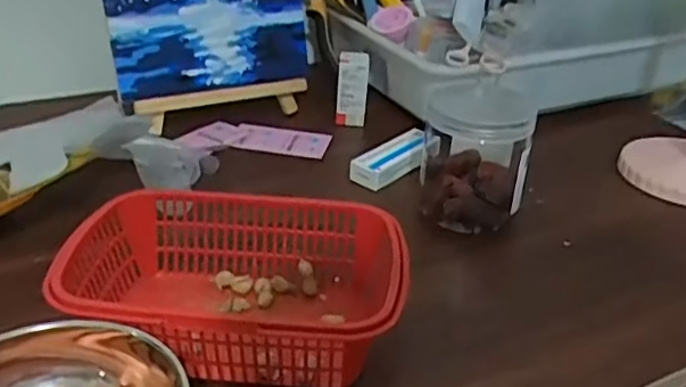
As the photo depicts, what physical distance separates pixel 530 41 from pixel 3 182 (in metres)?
0.522

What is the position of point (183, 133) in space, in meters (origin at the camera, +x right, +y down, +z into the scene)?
(-0.159, -0.060, 0.670)

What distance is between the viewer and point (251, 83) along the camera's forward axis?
0.674 m

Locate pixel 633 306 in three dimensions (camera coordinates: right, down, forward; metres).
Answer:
(0.212, 0.083, 0.487)

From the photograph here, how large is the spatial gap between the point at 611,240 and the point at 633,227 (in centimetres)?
3.1

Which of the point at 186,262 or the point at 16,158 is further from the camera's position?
the point at 16,158

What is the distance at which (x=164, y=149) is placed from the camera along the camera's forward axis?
0.576 metres

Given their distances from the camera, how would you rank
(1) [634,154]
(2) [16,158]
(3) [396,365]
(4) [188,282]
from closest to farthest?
(3) [396,365] < (4) [188,282] < (2) [16,158] < (1) [634,154]

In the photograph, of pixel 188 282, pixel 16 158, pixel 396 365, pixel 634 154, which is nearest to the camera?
pixel 396 365

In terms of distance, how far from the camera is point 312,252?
0.466 meters

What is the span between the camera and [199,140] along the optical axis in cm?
65.5

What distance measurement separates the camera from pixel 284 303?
1.502 feet

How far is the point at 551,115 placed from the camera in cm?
74.4

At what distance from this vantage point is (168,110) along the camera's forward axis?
65.0cm

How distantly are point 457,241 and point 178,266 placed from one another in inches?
8.61

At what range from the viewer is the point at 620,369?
16.29 inches

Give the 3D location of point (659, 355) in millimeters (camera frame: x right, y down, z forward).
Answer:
(205, 105, 432)

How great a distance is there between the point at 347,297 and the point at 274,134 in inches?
10.37

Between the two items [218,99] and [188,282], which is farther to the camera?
[218,99]

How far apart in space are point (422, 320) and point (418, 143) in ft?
0.707

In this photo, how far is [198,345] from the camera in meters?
0.372

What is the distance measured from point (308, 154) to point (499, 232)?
202 millimetres

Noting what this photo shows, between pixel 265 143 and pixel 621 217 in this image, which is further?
pixel 265 143
